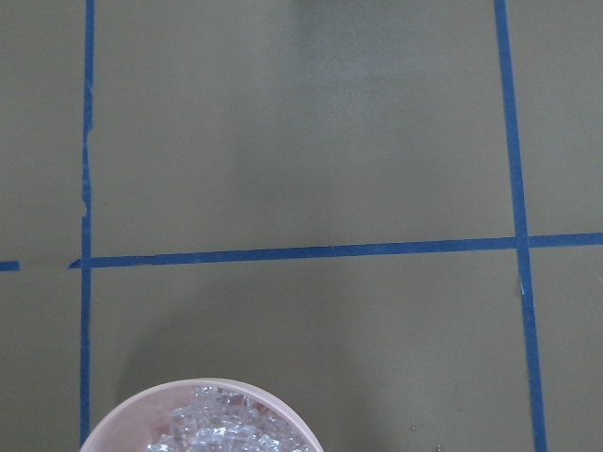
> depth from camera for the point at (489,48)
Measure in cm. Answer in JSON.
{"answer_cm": 39.6}
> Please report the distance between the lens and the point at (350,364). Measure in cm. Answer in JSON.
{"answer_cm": 38.6}
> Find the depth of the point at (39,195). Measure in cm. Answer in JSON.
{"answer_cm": 44.0}
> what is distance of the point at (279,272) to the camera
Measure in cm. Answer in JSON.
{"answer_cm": 40.2}
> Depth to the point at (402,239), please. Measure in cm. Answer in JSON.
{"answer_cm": 39.0}
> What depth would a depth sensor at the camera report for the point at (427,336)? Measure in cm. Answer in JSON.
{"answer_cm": 38.0}
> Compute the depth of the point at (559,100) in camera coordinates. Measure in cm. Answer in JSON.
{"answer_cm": 38.4}
